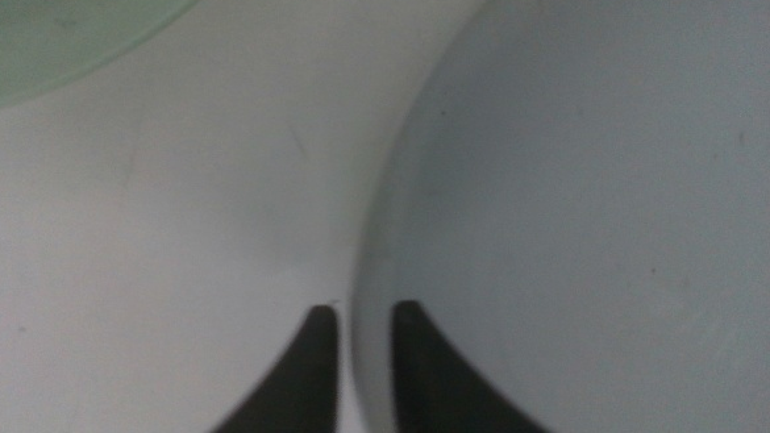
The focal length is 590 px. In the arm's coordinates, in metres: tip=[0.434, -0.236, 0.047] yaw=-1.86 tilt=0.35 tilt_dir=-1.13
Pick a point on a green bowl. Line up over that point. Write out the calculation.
Green bowl: pixel (34, 17)
Where the gripper would land: (343, 303)
Error right in the picture ≈ -0.060 m
Error up in the picture ≈ 0.067 m
Picture right, in the arm's axes = (cos(yaw), sin(yaw)) = (cos(-1.86), sin(-1.86)) = (-0.285, -0.958)
Picture up, in the arm's axes = (-sin(yaw), cos(yaw)) = (0.958, -0.285)
Move = error right * picture right + error up * picture up = -0.060 * (-0.285, -0.958) + 0.067 * (0.958, -0.285) = (0.081, 0.038) m
Goal = tip + move = (0.434, -0.236) + (0.081, 0.038) = (0.515, -0.198) m
Distance to move = sqrt(0.081^2 + 0.038^2) = 0.089 m
Lined up before the move (within 0.02 m)? 0.089 >= 0.02, so no
